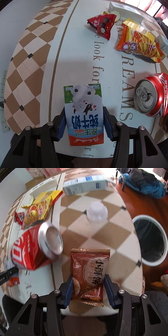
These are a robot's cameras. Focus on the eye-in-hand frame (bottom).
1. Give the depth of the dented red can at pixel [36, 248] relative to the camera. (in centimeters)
10.3
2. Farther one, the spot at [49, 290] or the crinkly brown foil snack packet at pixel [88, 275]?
spot at [49, 290]
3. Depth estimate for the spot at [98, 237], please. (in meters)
0.140
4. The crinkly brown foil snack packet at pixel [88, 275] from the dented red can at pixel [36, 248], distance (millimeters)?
84
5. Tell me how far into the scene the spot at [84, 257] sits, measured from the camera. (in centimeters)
10.7
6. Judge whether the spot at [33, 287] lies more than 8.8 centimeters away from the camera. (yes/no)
Yes
